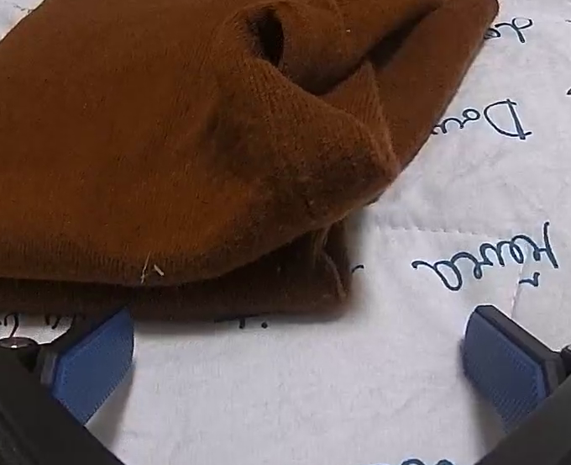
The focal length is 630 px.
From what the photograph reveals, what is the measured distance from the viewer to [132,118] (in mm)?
218

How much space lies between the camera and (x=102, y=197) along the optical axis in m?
0.187

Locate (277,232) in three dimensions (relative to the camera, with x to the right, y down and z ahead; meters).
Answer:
(-0.002, 0.000, 0.152)

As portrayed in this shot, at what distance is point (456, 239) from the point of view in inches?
7.18

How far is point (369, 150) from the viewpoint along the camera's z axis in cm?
13.8

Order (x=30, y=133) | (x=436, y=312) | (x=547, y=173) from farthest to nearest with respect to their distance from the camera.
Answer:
(x=30, y=133), (x=547, y=173), (x=436, y=312)

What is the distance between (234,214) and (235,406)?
0.161ft

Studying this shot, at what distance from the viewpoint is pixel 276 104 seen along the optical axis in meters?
0.151

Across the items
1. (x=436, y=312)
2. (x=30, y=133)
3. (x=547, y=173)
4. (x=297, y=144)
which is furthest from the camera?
(x=30, y=133)

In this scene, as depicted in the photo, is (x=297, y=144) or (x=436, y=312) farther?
(x=436, y=312)

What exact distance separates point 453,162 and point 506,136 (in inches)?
0.93

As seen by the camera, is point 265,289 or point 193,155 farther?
point 193,155

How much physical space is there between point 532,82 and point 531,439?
192 mm

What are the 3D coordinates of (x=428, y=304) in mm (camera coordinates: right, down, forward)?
(39, 20, 167)

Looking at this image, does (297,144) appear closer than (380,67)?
Yes

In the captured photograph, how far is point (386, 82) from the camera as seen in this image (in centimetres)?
23.0

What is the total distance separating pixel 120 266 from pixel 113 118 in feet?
0.251

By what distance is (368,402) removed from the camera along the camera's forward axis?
14.9 cm

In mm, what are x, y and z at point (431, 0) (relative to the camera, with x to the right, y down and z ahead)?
(63, -99, 252)

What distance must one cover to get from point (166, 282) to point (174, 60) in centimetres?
11.0

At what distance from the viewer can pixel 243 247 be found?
0.155m

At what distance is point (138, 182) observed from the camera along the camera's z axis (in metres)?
0.192

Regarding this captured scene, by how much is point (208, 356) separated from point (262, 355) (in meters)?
0.015
